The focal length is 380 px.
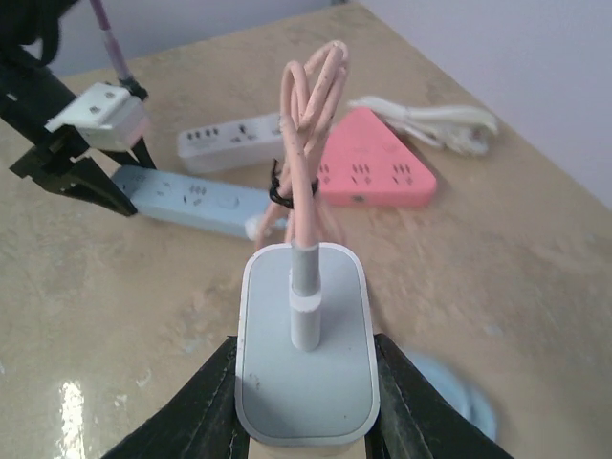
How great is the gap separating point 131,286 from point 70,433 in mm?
129

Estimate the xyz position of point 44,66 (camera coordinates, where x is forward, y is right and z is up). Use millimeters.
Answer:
(310, -219, 135)

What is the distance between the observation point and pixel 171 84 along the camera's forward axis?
57.3cm

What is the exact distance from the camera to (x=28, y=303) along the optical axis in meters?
0.361

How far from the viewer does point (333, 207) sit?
15.91 inches

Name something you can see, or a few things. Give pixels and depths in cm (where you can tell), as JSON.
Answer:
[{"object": "looped pink cord", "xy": [311, 96]}, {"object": "plug", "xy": [306, 382], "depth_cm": 7.7}, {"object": "white power strip", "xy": [225, 142], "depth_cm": 43.7}]

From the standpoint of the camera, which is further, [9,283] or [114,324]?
[9,283]

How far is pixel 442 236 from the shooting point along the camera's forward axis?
0.374 m

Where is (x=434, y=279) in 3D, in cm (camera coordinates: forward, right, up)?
(34.6, 11.9, -4.8)

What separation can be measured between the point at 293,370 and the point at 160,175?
1.137ft

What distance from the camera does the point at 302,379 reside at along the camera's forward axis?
78 millimetres

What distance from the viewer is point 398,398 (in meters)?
0.068

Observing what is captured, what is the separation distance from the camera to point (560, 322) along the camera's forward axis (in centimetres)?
31.3

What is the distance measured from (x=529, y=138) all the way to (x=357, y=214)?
0.237 m

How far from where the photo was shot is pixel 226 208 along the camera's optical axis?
355mm

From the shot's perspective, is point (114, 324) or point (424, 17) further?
point (424, 17)

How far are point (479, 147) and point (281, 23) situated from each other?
442 millimetres

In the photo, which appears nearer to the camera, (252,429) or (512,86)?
(252,429)
